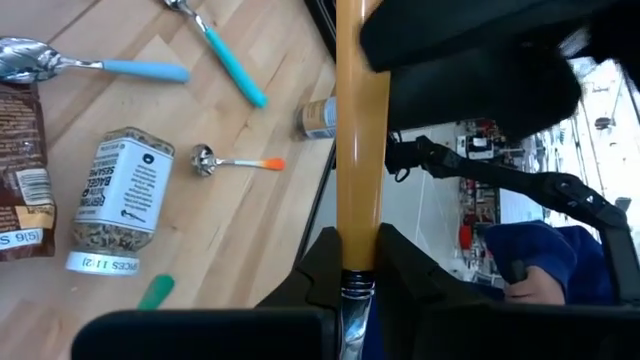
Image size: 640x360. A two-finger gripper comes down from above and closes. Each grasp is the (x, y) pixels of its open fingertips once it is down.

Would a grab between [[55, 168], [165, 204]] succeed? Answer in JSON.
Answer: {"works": true}

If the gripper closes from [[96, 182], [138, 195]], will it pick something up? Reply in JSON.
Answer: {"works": false, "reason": "too_narrow"}

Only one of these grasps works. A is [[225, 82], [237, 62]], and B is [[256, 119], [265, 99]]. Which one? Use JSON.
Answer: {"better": "A", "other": "slips"}

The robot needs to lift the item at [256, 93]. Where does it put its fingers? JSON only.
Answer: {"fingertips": [[207, 67], [239, 55]]}

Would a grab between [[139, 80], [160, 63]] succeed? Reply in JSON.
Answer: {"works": false, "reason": "too_narrow"}

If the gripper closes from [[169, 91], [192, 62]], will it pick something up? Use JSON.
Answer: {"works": false, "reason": "slips"}

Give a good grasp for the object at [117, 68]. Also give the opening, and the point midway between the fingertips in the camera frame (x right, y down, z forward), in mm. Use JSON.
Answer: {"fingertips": [[146, 55], [154, 88]], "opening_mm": 30, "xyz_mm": [-158, -101, 294]}

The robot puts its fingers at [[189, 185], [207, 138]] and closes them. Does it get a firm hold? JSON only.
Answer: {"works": true}

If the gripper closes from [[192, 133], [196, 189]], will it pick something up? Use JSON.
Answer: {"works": true}

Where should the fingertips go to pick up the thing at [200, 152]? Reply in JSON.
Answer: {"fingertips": [[193, 185], [208, 140]]}

